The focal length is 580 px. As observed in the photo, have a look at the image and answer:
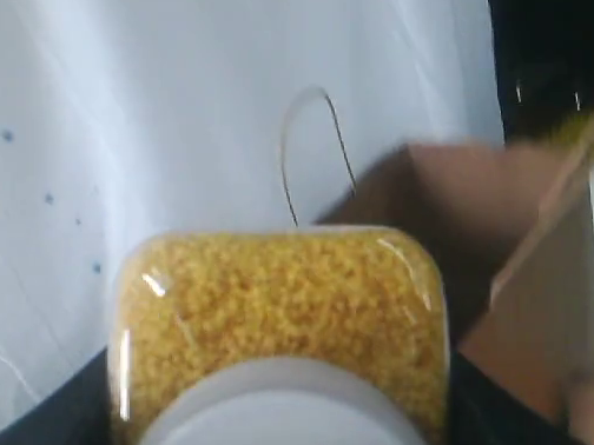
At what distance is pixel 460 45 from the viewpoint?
884 millimetres

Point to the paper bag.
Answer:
(507, 261)

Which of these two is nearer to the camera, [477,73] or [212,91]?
[212,91]

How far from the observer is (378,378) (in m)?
0.095

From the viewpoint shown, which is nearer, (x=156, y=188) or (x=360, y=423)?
(x=360, y=423)

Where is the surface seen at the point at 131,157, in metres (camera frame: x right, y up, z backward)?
(-0.189, 0.075, -0.653)

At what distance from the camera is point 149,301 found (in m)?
0.094

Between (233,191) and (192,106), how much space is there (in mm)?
125

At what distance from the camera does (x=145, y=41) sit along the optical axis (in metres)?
0.621

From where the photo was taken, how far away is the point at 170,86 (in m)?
0.652

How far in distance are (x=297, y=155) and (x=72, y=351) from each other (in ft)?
1.240

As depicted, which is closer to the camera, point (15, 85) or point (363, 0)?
point (15, 85)

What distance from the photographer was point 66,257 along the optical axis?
0.654 metres

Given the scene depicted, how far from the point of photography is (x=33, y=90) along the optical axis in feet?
1.889

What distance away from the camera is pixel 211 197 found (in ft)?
2.381

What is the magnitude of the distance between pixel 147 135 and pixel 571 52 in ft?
5.450

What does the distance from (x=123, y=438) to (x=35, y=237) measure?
0.596m

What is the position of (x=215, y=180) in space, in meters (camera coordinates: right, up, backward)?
(-0.103, 0.052, -0.721)
